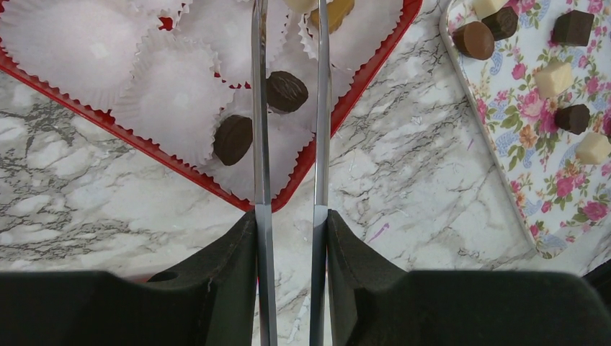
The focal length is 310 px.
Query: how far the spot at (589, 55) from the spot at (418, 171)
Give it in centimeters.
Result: Around 21.2 centimeters, point to point.
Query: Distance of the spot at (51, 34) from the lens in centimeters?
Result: About 17.9 centimeters.
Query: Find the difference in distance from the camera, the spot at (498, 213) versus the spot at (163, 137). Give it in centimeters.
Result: Roughly 12.5 centimeters.
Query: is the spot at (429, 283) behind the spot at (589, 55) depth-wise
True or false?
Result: false
